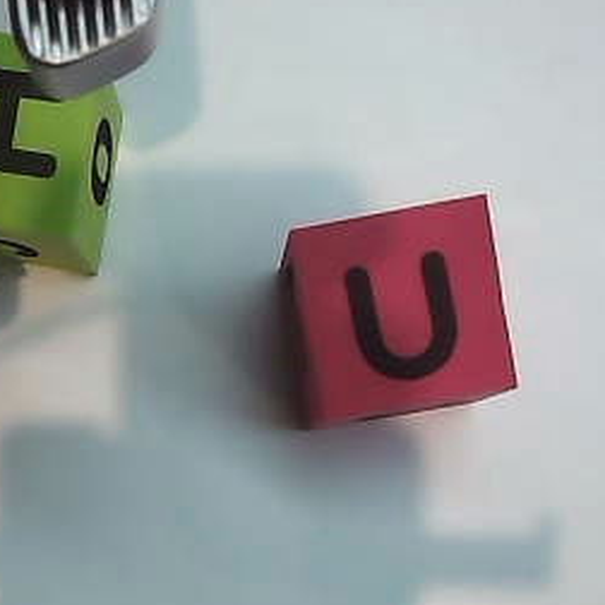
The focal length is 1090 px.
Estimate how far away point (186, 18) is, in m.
0.334
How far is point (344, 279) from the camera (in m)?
0.279
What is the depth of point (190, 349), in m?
0.333
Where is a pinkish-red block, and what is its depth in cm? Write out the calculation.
Pixel: (392, 298)
Edges: (297, 329), (501, 294)
Size in the image = sqrt((501 - 297)^2 + (329 - 294)^2) = 207 px
Actual size: about 5.2 cm
Distance from the camera = focal length * actual size / size in the image = 1090 * 5.2 / 207 = 27.4 cm
